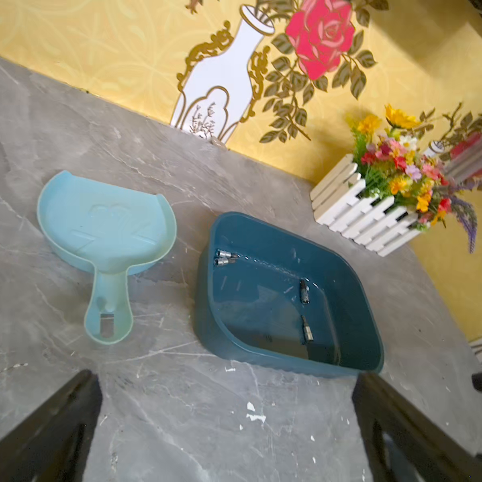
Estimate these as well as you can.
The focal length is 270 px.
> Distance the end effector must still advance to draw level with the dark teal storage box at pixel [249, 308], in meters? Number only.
0.211
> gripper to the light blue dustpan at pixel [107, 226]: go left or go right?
left
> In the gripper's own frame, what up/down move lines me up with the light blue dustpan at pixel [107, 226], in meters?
0.048 down
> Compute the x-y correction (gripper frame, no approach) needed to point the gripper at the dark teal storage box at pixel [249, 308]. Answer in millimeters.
34 right; 153 down
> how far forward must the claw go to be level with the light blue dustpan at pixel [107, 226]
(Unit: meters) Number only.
0.225
